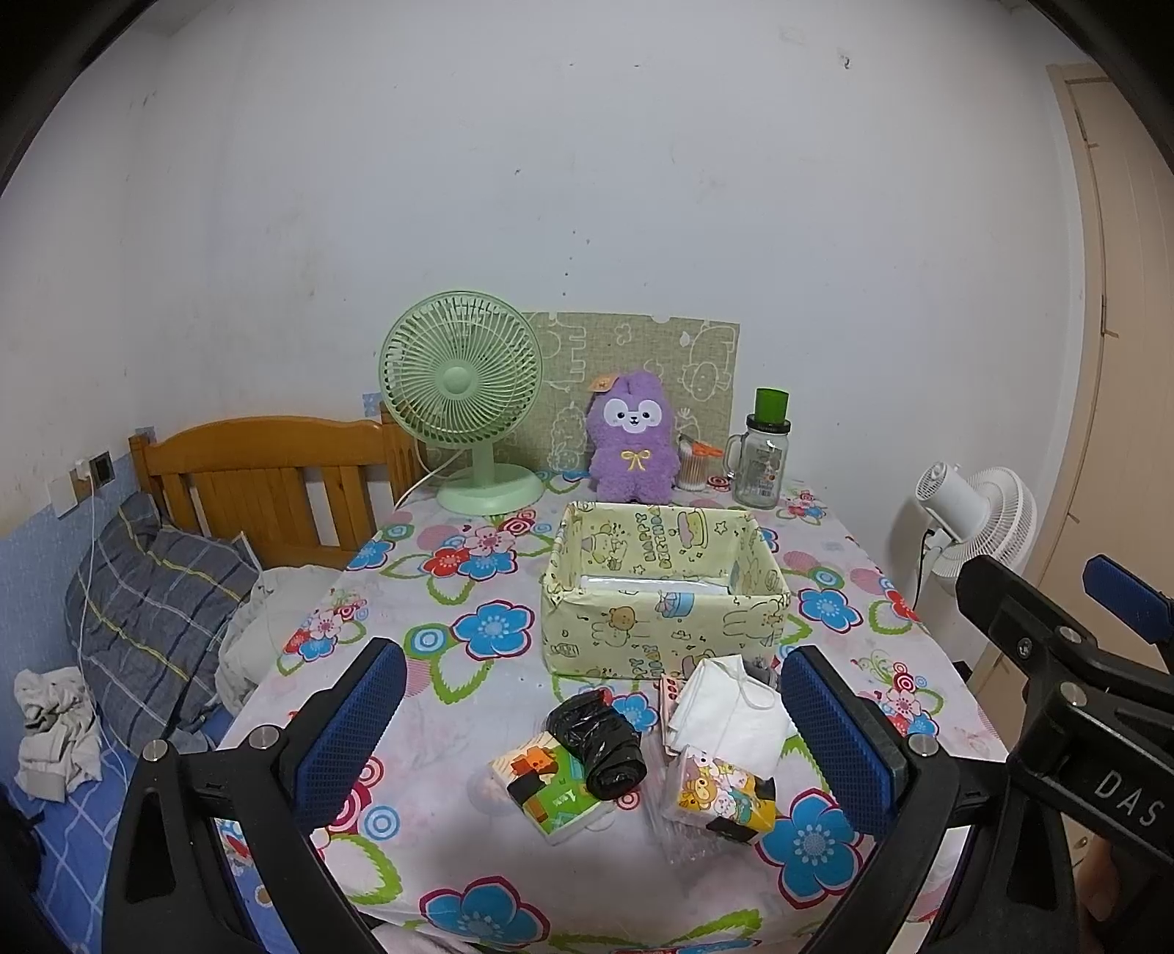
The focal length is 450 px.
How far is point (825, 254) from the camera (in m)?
0.63
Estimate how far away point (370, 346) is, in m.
0.71
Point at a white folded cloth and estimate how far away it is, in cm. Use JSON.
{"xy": [726, 716], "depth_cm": 28.1}
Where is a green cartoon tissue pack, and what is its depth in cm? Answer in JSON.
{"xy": [547, 792], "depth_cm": 25.1}
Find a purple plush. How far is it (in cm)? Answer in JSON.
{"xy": [630, 444], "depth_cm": 67.4}
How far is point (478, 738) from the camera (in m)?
0.31
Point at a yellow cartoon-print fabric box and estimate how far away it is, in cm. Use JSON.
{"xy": [664, 615], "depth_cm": 33.2}
